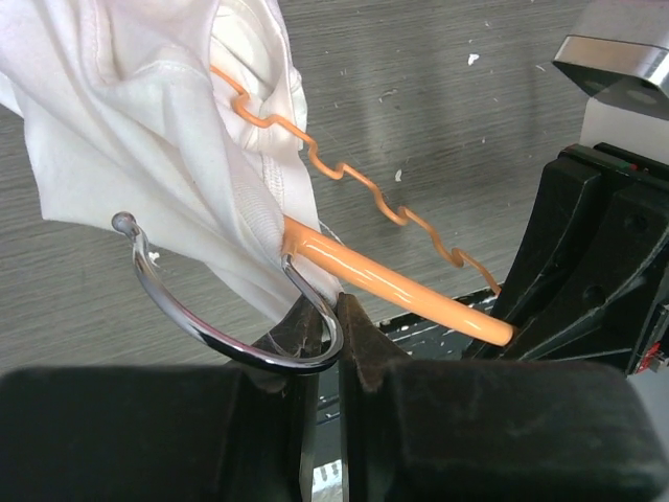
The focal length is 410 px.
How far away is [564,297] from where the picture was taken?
0.17 m

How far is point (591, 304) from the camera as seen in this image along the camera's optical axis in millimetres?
165

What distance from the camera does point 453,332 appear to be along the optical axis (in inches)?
14.33

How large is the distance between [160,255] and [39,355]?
10.4 cm

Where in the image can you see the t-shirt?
(125, 126)

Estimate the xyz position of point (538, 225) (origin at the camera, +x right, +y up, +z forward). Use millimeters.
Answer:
(93, 13, 187)

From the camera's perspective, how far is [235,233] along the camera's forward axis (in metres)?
0.14

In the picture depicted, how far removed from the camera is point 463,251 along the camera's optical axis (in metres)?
0.35

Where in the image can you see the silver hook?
[209, 329]

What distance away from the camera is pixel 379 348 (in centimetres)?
9.2

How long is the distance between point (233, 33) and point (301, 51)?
0.07 meters

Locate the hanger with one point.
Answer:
(397, 282)

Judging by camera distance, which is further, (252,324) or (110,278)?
(252,324)

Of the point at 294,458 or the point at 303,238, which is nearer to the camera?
the point at 294,458

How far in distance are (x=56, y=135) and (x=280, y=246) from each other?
0.11 metres

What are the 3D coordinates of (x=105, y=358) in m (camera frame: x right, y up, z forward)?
(-0.161, -0.074, 0.285)

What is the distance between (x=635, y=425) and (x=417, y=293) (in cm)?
12.8

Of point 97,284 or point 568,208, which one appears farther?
point 97,284

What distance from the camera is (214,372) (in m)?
0.04

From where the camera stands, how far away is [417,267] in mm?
341
